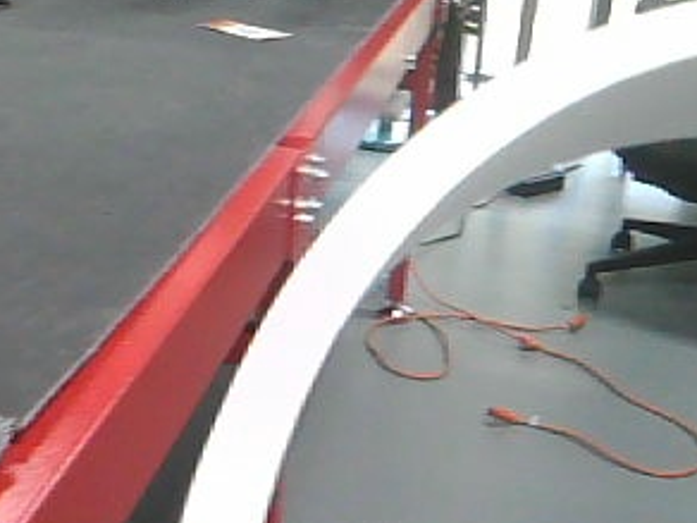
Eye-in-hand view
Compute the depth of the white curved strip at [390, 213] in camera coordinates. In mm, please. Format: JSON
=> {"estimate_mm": 136}
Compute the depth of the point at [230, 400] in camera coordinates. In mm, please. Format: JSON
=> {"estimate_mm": 132}
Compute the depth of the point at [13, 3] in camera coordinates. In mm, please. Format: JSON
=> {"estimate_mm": 1764}
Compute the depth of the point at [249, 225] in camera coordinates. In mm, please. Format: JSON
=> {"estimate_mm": 971}
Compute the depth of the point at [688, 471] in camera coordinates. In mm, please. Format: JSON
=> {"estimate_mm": 2192}
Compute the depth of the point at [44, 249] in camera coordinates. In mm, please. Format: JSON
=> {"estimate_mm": 873}
